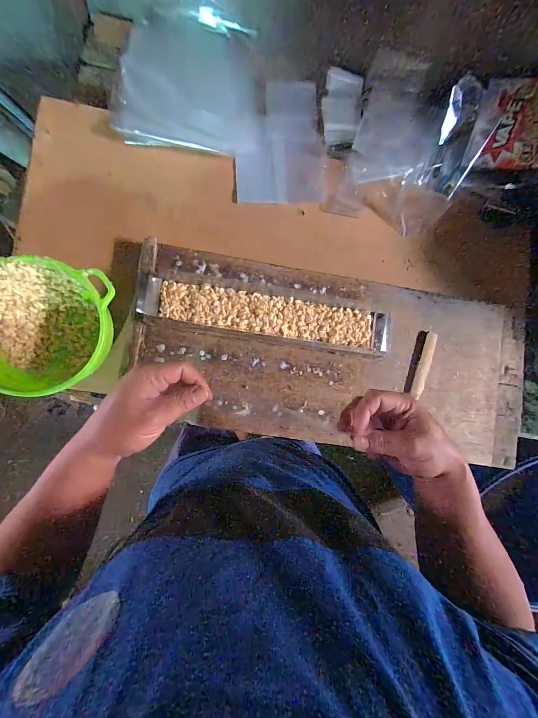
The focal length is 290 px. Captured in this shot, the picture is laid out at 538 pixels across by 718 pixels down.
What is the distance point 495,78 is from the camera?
1.679 feet

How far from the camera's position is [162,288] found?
49.6cm

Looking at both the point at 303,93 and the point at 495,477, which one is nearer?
the point at 303,93

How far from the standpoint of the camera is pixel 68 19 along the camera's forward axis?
53.4cm

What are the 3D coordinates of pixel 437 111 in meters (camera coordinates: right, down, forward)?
(0.331, -0.484, 0.573)

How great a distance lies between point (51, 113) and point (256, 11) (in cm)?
42.6

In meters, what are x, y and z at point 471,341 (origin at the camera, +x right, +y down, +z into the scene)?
(0.389, -0.033, 0.555)

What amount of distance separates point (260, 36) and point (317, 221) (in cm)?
36.8

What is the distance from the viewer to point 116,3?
542mm

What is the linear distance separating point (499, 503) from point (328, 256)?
154.3cm

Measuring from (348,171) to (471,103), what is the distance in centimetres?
23.5

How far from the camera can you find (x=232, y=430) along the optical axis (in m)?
0.52

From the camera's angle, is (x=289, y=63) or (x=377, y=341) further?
(x=289, y=63)

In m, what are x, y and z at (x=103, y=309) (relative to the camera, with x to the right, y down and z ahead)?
(-0.257, -0.077, 0.453)

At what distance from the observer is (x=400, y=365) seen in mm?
556

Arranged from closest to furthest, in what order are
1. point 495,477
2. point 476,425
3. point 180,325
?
point 180,325
point 476,425
point 495,477

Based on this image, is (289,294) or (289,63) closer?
(289,294)

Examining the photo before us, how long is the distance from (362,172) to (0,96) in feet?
3.33

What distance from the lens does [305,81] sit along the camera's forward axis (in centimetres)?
59.6

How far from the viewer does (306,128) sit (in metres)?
0.60

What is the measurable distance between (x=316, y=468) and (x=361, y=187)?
560 mm

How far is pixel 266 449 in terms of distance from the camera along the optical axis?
1.440 feet

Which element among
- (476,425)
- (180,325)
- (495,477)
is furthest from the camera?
(495,477)
